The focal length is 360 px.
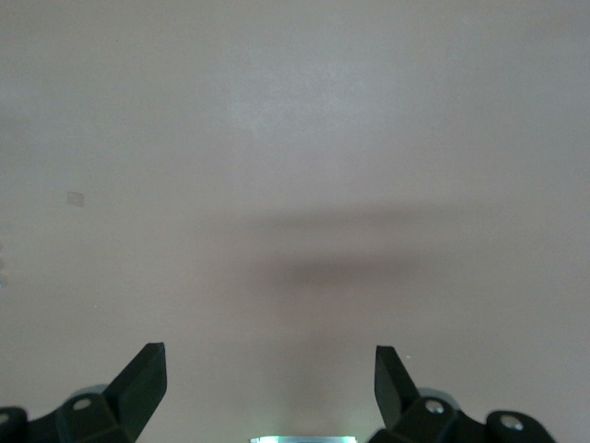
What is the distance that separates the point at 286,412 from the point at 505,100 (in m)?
0.632

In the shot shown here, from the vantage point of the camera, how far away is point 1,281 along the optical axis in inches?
25.09

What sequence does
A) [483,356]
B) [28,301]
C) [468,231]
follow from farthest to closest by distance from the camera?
[28,301]
[483,356]
[468,231]

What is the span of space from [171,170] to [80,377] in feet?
1.449

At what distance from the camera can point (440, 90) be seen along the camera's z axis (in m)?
0.518

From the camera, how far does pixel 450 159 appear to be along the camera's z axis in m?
0.537

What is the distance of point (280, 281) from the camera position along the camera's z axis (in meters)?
0.598

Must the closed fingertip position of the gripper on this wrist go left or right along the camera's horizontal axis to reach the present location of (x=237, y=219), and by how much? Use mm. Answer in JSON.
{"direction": "left", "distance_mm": 86}

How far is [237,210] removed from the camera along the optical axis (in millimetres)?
577

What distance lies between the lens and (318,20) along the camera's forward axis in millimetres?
509

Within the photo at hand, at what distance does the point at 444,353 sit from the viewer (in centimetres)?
60.4

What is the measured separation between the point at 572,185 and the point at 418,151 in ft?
0.777

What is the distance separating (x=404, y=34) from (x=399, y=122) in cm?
12.1

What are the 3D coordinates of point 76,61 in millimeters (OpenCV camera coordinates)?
(-342, -250, 546)

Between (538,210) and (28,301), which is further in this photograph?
(28,301)

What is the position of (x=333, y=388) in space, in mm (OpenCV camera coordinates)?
(64, 294, 634)

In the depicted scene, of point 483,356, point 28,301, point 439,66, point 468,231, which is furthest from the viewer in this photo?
point 28,301

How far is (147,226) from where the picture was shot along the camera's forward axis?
0.595m

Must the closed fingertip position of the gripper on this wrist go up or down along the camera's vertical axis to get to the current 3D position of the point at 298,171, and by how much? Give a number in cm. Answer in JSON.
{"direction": "up", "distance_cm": 14.0}

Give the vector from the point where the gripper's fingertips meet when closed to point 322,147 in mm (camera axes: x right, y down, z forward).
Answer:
(49, -176, 383)

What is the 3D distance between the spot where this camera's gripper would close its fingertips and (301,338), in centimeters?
47.5

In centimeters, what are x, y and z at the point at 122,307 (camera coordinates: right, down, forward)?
(-31.2, 15.1, 63.1)

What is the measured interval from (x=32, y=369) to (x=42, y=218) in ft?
0.989

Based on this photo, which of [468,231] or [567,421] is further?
[567,421]

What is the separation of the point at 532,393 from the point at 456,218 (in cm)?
34.2

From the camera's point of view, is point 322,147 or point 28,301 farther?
point 28,301

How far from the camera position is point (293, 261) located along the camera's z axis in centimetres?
58.9
